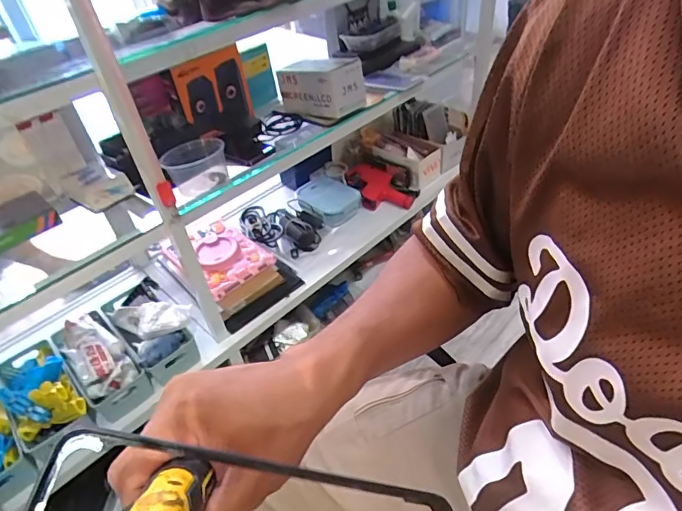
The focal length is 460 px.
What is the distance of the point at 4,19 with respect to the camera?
682 mm

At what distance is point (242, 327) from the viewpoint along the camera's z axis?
3.186ft

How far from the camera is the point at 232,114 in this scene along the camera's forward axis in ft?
3.288

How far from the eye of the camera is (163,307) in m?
0.914

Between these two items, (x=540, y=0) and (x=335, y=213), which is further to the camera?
(x=335, y=213)

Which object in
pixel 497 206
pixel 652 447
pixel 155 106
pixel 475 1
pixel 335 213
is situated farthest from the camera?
pixel 475 1

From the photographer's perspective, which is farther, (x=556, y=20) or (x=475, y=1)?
(x=475, y=1)

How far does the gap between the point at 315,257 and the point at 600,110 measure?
3.052 ft

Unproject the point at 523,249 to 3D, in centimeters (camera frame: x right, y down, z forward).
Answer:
(12.0, -0.4, 30.4)

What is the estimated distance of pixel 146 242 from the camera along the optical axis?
0.763m

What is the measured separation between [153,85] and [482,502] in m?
0.840

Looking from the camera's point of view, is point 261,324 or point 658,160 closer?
point 658,160

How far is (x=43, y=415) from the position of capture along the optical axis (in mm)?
812

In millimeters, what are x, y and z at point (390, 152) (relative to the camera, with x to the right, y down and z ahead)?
(138, -290, 1295)

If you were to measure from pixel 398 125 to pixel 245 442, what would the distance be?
1210 mm

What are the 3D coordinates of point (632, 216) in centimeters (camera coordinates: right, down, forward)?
(13.4, -1.8, 21.3)

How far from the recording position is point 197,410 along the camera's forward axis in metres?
0.241

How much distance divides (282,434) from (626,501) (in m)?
0.189

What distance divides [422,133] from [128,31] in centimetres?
82.5

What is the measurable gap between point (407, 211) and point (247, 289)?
480 mm

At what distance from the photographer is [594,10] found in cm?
22.8

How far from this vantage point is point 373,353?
0.330m

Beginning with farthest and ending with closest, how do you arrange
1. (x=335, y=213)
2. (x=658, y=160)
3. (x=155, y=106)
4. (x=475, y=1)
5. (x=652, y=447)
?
(x=475, y=1) > (x=335, y=213) > (x=155, y=106) > (x=652, y=447) > (x=658, y=160)
